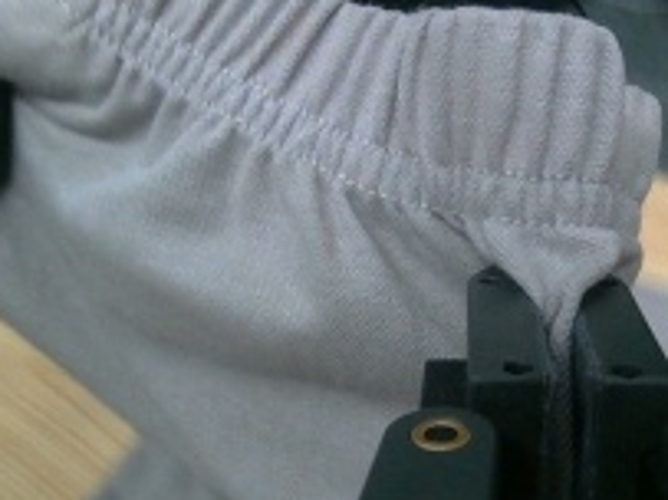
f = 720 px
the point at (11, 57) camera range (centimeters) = 13
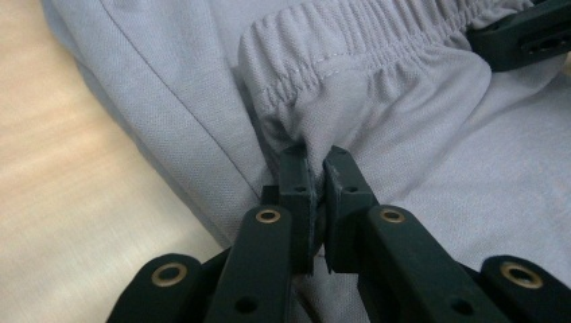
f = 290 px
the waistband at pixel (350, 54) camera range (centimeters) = 11
